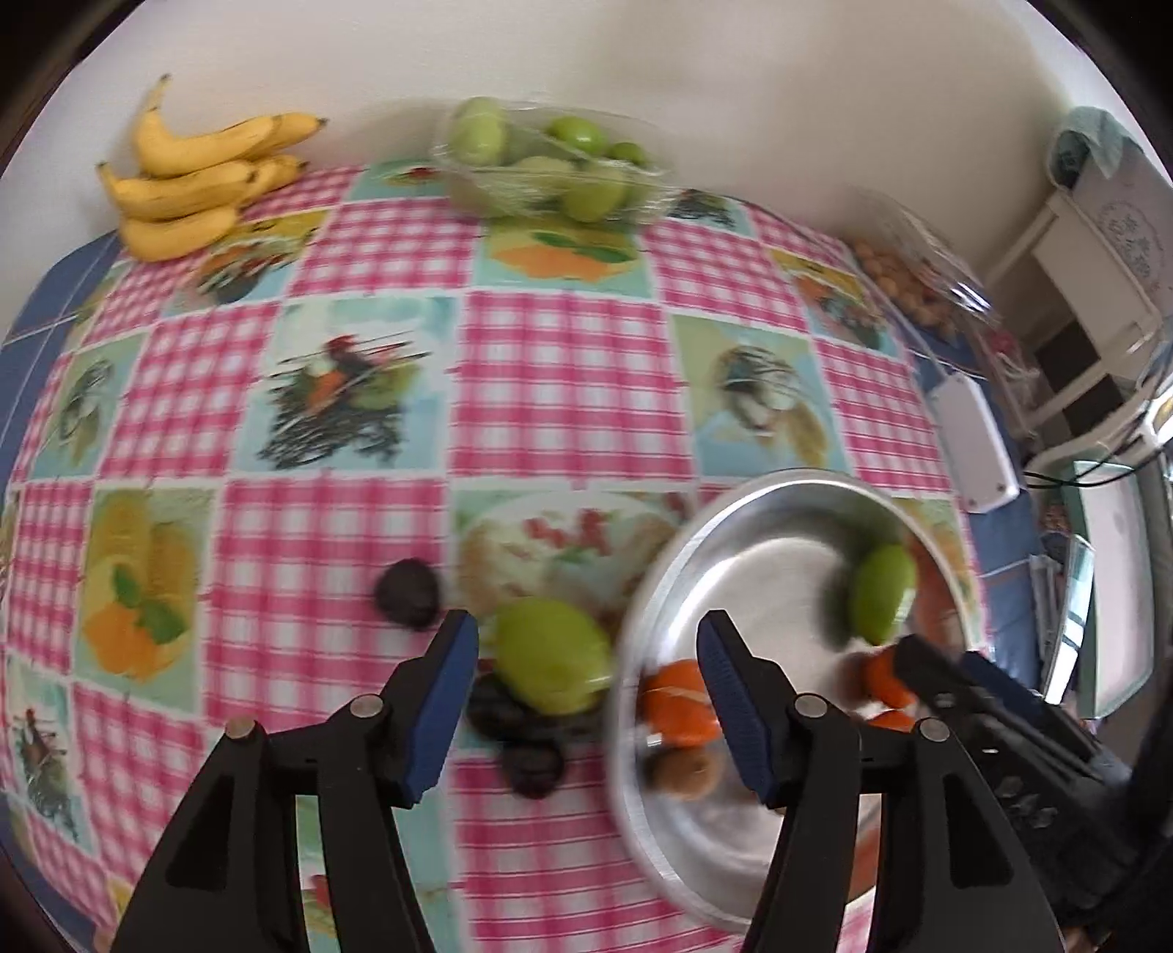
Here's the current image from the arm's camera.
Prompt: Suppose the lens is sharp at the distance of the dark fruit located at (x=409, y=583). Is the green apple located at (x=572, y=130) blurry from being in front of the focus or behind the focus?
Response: Behind the focus

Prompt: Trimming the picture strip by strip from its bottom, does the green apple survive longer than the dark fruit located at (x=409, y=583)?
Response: Yes

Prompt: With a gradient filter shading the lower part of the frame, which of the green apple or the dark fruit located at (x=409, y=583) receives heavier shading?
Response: The dark fruit

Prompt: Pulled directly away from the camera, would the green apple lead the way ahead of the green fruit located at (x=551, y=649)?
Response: Yes

